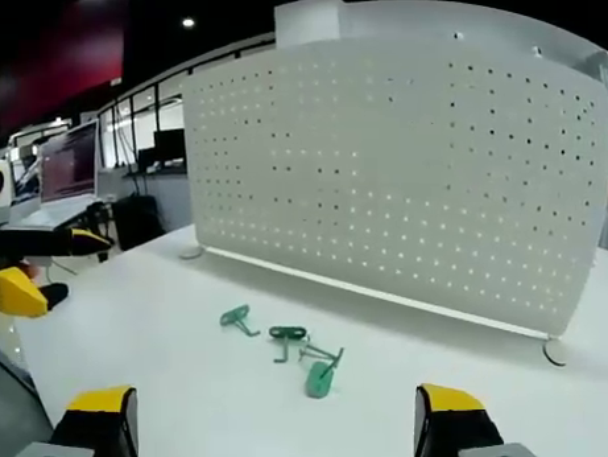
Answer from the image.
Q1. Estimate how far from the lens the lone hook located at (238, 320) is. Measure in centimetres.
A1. 34.1 cm

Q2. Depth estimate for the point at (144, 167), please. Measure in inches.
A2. 99.8 in

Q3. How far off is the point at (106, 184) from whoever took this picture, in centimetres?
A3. 409.5 cm

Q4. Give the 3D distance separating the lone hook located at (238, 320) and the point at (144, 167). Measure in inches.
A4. 110.6 in

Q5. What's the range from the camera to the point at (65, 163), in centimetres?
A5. 61.8 cm

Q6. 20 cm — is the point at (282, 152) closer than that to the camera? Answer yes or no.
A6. no

